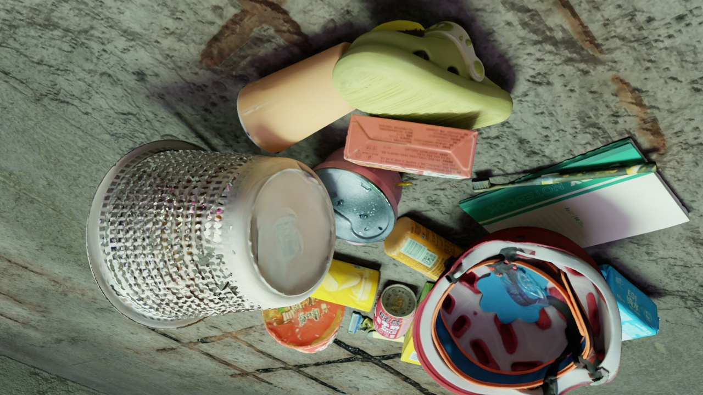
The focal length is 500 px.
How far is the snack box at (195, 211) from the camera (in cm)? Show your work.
Endpoints: (162, 195), (226, 195)
True span: about 9.9 cm
Span in pixels = 226 - 162 = 64 px
Distance = focal length * true span / span in pixels = 500 * 9.9 / 64 = 77.3 cm
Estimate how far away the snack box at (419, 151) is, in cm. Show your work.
Endpoints: (346, 138), (474, 157)
True span: about 12.8 cm
Span in pixels = sqrt((474 - 346)^2 + (157 - 138)^2) = 129 px
Distance = focal length * true span / span in pixels = 500 * 12.8 / 129 = 49.6 cm
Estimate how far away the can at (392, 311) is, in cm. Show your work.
Endpoints: (402, 284), (386, 337)
True span: about 9.5 cm
Span in pixels = sqrt((402 - 386)^2 + (337 - 284)^2) = 55 px
Distance = focal length * true span / span in pixels = 500 * 9.5 / 55 = 86.4 cm
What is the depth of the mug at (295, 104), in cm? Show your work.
Endpoints: (238, 95), (349, 46)
True span: about 12.0 cm
Span in pixels = sqrt((349 - 238)^2 + (95 - 46)^2) = 121 px
Distance = focal length * true span / span in pixels = 500 * 12.0 / 121 = 49.6 cm
